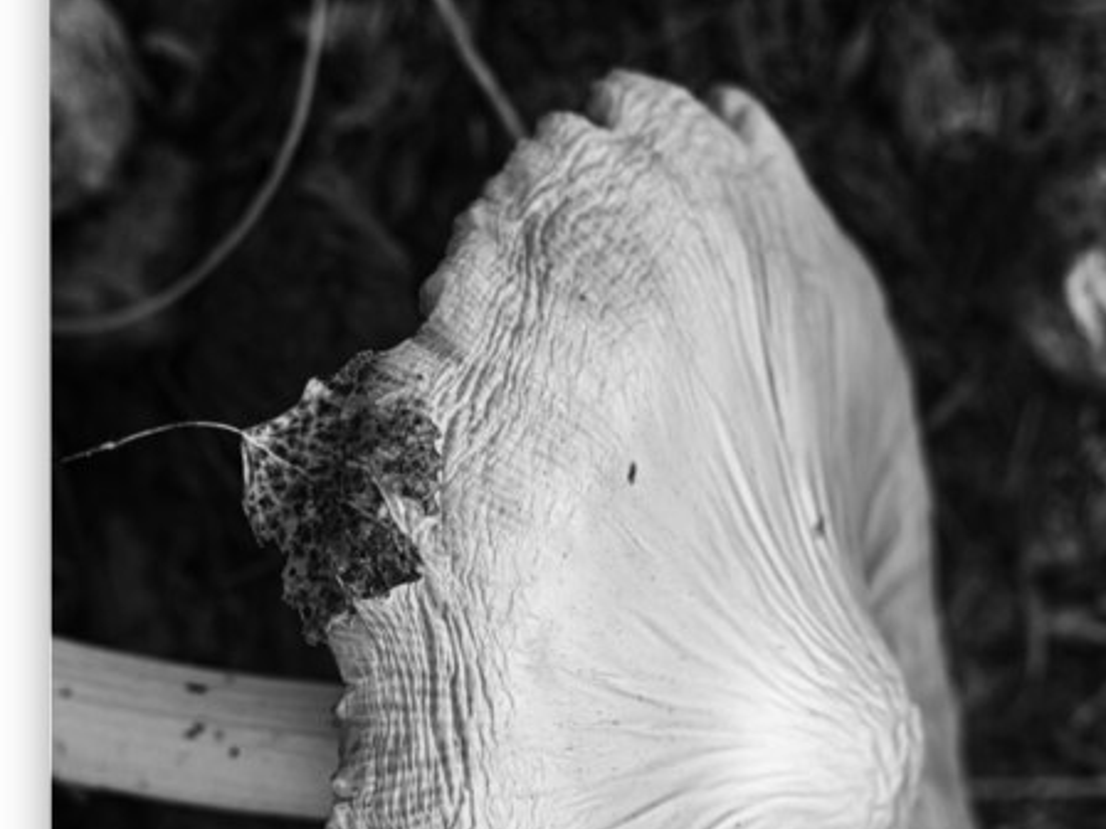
Q: Grasp planning: width of the mushroom stem at column 191, row 734?
A: 1.0 cm
Q: Say the depth of the mushroom cap at column 633, row 756.
A: 19.8 cm
Q: Compute the depth of the mushroom stem at column 191, row 734 in camera coordinates.
A: 21.9 cm
